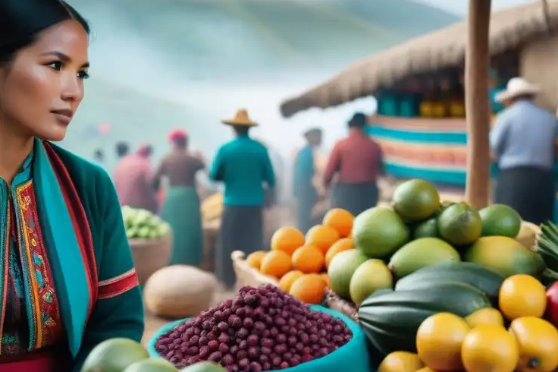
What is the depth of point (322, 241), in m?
2.549
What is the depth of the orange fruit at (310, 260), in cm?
247.3
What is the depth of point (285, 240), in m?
2.664
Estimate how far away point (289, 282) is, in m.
2.412
